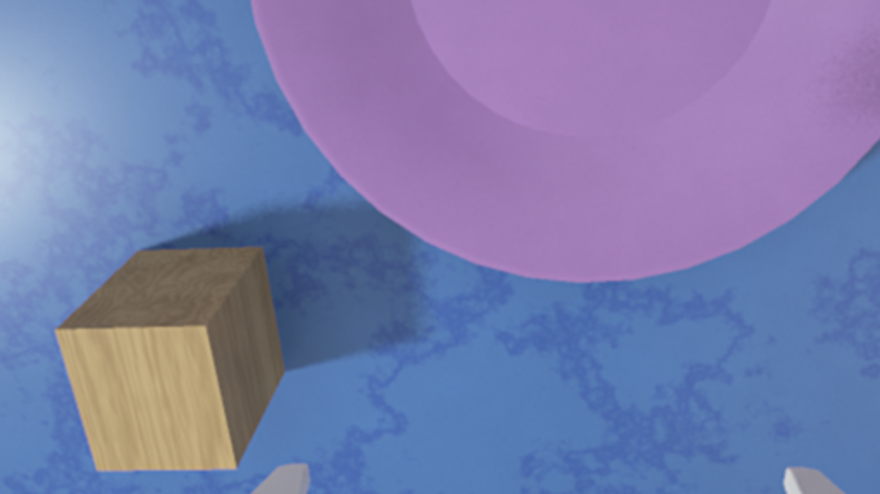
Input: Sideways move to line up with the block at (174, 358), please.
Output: left 10.5 cm
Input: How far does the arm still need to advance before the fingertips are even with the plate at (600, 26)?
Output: 13.6 cm
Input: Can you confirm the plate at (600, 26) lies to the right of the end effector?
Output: yep
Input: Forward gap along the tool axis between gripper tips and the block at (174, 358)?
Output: 8.5 cm
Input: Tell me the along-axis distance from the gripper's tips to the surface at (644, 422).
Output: 13.3 cm
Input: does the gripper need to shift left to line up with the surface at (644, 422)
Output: nope
